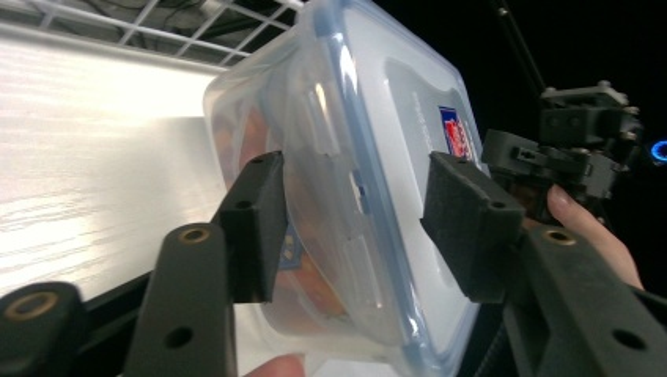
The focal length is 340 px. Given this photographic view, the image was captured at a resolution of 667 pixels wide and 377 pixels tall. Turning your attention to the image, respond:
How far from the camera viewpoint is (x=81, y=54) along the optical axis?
313 millimetres

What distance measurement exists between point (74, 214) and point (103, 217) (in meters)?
0.019

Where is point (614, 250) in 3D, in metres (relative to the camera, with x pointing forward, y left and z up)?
(0.271, -0.225, -0.050)

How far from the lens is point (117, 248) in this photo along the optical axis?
0.910ft

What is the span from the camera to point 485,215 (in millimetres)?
79

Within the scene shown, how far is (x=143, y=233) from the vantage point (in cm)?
29.9

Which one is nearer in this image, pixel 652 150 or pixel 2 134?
pixel 2 134

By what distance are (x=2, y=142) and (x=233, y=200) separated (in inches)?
10.75

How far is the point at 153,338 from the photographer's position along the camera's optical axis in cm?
5.1

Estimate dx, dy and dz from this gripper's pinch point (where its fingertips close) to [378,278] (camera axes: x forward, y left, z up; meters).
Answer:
(0.022, -0.012, -0.039)

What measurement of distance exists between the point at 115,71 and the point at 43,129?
0.097 m

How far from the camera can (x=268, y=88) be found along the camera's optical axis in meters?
0.161

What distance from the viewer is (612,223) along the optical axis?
3.396ft

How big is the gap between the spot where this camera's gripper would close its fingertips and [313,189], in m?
0.035

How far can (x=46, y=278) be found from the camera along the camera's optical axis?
23.6 centimetres

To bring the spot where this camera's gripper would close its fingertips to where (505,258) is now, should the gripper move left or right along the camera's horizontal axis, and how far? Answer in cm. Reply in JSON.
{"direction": "right", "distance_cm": 3.5}

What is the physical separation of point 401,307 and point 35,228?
264mm

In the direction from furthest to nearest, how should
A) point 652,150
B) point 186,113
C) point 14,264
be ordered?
point 652,150, point 186,113, point 14,264

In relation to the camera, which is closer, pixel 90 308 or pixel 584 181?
pixel 90 308

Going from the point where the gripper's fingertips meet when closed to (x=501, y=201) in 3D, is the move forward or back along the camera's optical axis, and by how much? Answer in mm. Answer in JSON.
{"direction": "back", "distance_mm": 27}

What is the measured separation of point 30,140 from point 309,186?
0.254 metres

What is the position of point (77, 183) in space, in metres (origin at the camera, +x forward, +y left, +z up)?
(0.274, 0.207, 0.005)

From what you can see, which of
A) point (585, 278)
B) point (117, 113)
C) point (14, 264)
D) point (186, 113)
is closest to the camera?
point (585, 278)

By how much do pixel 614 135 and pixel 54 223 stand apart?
0.440 m

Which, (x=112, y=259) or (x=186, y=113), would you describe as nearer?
(x=112, y=259)

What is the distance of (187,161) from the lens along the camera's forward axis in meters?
0.363

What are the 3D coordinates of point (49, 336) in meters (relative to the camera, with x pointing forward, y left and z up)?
(0.051, 0.043, -0.022)
